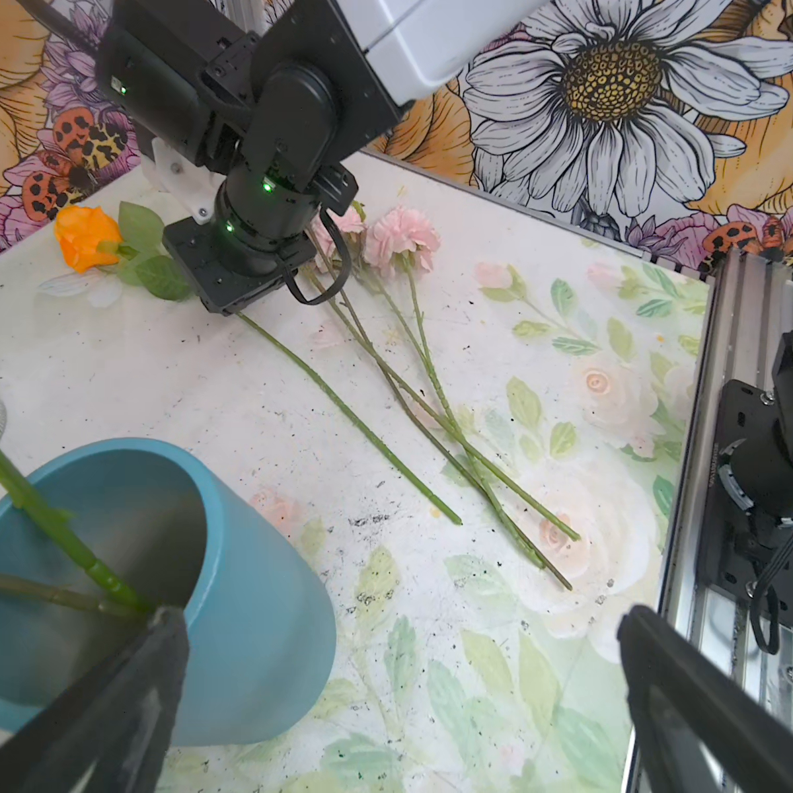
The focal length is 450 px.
| lateral correction for the tapered teal ceramic vase @ (260, 618) (mm; count left as positive) | +50 |
| the tapered teal ceramic vase @ (260, 618) forward distance from tips along the tool axis (mm) | 39 |
